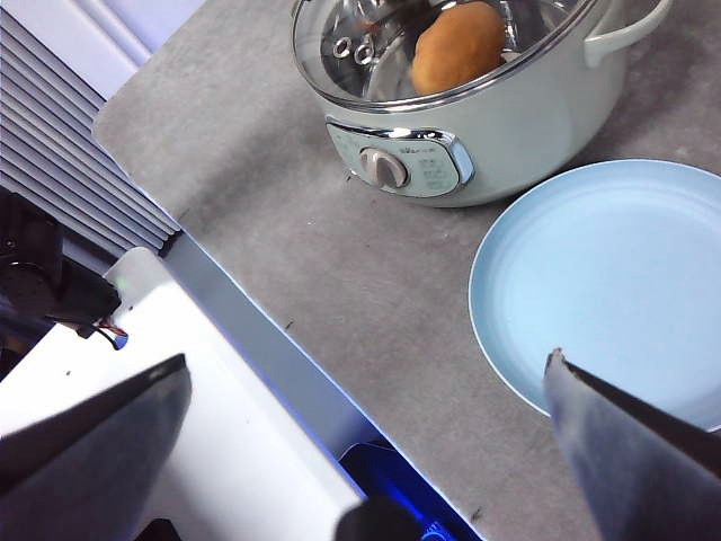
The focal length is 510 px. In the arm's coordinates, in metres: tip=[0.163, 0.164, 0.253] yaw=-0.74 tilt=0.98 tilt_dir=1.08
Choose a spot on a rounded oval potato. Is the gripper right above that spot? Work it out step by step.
Rounded oval potato: pixel (455, 49)
Spot straight below the gripper: (495, 500)
Gap right in the picture ≈ 0.023 m (as if seen from straight overhead; perspective puts the point's pixel left of the landing spot)
Gap up in the picture ≈ 0.294 m
Picture right, in the arm's axes = (cos(yaw), sin(yaw)) = (cos(-0.74), sin(-0.74)) = (0.738, -0.674)
Picture up, in the arm's axes = (-sin(yaw), cos(yaw)) = (0.674, 0.738)
Move = gap right · picture right + gap up · picture up = 0.023 · (0.738, -0.674) + 0.294 · (0.674, 0.738) = (0.215, 0.201) m
Goal = tip + move = (0.163, 0.164) + (0.215, 0.201) = (0.378, 0.365) m
Length of the move = √(0.215² + 0.201²) = 0.294 m
Lined up (within 0.02 m)? 0.294 ≥ 0.02, so no
